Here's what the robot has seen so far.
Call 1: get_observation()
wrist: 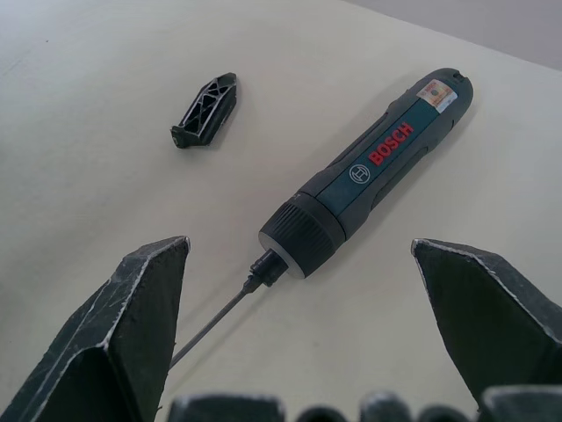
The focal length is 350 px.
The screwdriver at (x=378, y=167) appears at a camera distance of 18.7cm.
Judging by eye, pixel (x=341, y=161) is 19.1cm from the camera.
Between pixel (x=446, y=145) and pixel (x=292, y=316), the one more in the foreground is pixel (x=292, y=316).
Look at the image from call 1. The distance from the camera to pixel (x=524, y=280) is 6.8cm.
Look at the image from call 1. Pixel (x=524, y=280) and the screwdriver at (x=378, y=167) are 12.4cm apart.
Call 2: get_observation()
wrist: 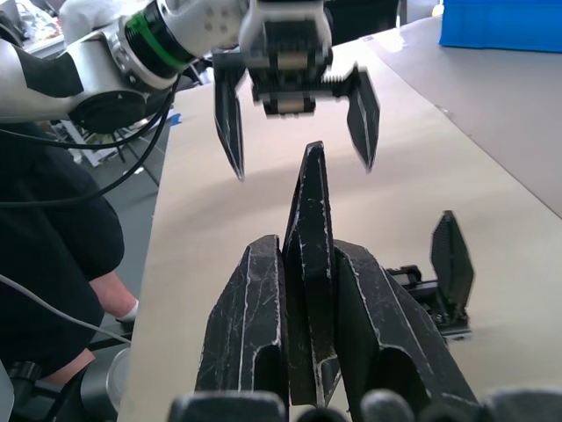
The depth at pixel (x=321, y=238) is 7.8cm.
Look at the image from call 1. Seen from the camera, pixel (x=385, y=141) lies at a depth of 19.2cm.
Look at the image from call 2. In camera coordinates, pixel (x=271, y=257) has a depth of 7.5cm.
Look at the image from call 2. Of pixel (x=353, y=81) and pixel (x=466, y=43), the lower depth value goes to pixel (x=353, y=81).
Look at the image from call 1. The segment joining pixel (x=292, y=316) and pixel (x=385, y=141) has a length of 10.8cm.
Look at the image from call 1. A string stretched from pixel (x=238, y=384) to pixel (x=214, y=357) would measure 1.8cm.
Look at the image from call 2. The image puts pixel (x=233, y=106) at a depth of 21.8cm.
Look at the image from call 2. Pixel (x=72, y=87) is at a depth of 30.6cm.
